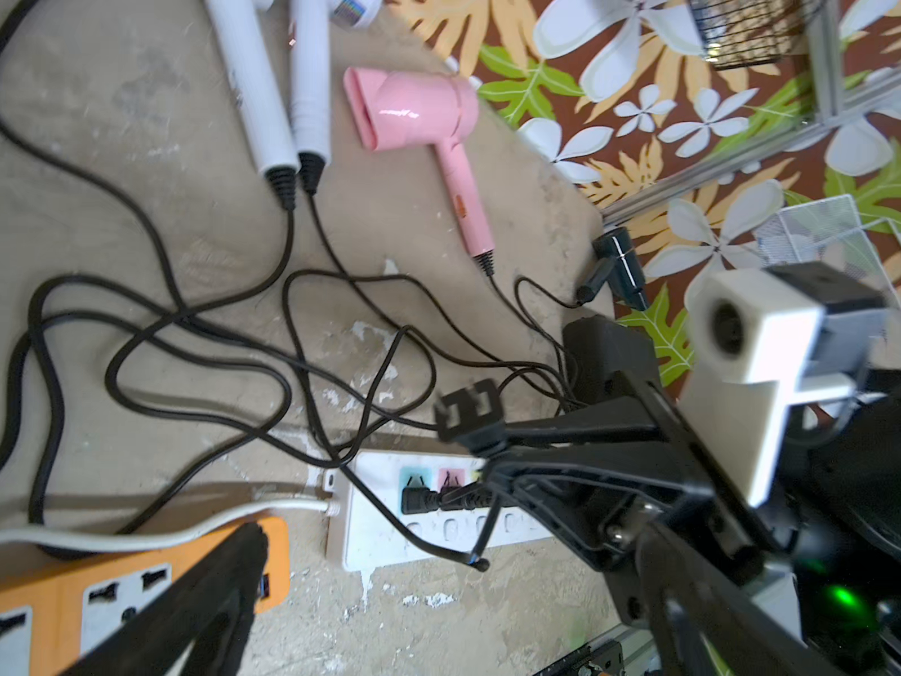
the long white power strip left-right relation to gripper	left
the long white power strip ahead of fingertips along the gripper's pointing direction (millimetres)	120
